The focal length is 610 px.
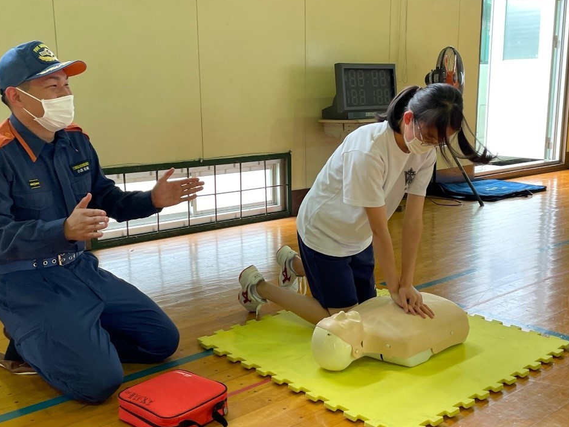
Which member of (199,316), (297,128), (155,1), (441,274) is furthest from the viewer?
(297,128)

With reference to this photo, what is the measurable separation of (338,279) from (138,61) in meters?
2.33

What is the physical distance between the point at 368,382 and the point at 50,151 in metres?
1.37

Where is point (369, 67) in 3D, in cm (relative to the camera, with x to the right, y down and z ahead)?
(70, -120, 501)

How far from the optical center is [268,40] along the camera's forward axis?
4.60 meters

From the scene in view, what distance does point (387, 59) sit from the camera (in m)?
5.47

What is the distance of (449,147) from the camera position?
1984 mm

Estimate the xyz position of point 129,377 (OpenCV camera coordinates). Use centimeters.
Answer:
(-56, 59, 223)

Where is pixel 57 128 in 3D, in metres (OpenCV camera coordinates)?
(-0.78, -0.29, 2.13)

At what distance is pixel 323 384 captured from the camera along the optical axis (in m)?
2.10

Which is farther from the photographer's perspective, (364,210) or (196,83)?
(196,83)

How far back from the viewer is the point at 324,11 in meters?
4.92

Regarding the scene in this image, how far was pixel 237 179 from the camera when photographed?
15.4 feet

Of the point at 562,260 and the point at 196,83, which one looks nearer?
the point at 562,260

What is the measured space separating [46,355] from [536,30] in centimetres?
725

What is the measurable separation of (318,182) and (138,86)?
203 centimetres

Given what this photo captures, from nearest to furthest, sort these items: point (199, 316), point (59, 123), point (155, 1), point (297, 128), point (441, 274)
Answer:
point (59, 123)
point (199, 316)
point (441, 274)
point (155, 1)
point (297, 128)

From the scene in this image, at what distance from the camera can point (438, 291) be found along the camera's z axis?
3.09m

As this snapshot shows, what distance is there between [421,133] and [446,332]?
0.77 meters

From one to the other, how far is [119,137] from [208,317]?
67.4 inches

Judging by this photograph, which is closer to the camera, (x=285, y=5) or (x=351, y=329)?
(x=351, y=329)

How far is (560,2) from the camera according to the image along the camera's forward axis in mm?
7240

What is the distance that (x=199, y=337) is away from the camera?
8.37 ft
